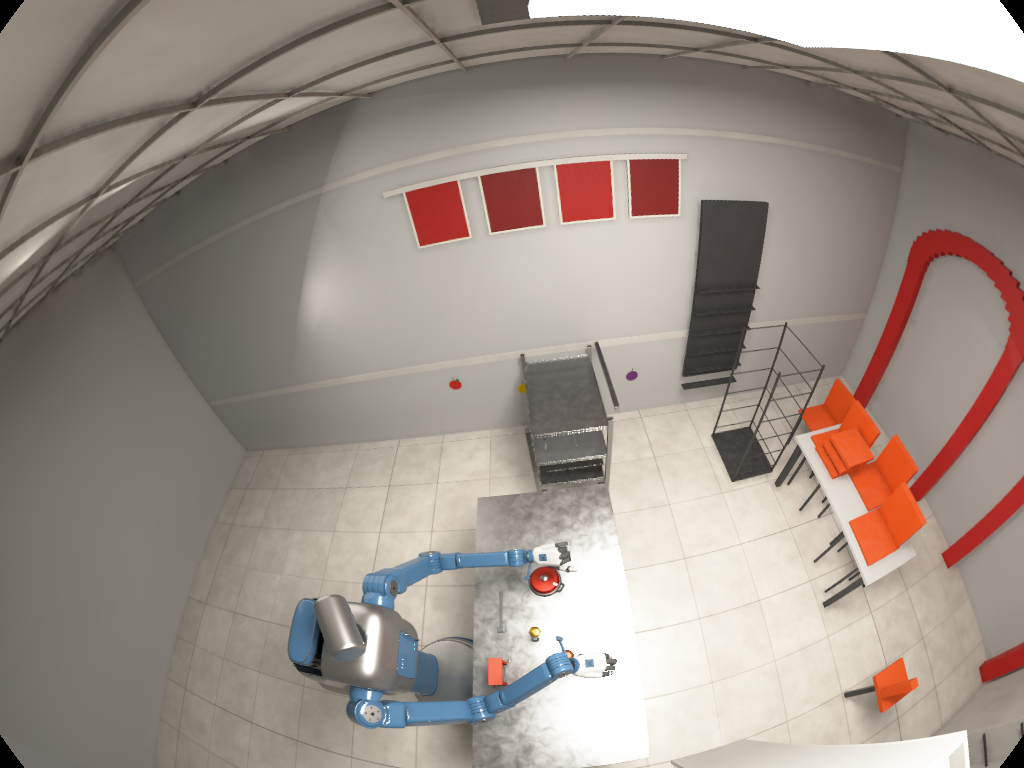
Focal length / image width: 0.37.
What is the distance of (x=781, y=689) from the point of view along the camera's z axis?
144.4cm

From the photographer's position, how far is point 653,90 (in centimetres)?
174.0

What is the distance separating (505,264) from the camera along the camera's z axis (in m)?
2.594

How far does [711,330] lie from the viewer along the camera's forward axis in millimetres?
2794

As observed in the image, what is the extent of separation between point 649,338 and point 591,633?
2.353 m

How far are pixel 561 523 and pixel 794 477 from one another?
2.249 m

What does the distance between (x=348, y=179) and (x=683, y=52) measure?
2.235 meters

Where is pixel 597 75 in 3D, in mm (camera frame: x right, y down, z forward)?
(524, -1890, 1703)

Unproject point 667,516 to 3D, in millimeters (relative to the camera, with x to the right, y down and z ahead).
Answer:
(1254, 1069, 2712)

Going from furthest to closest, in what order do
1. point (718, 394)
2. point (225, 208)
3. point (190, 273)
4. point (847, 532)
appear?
1. point (718, 394)
2. point (190, 273)
3. point (225, 208)
4. point (847, 532)

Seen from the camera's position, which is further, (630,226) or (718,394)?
(718,394)

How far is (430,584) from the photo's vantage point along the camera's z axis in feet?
8.517

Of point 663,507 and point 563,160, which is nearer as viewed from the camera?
point 563,160

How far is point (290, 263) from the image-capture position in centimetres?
247.3

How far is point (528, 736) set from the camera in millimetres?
1130

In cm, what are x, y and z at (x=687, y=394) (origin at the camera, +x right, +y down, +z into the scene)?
(177.0, 10.6, 349.2)

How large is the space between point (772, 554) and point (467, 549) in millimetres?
2468

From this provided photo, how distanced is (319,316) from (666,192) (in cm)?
284.2

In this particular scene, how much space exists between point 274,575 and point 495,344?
3.015 meters

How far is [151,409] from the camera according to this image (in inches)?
101.82

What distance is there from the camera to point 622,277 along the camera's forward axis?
8.746 feet

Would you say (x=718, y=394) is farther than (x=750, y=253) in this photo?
Yes

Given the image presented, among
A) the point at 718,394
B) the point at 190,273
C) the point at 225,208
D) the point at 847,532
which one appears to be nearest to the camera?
the point at 847,532
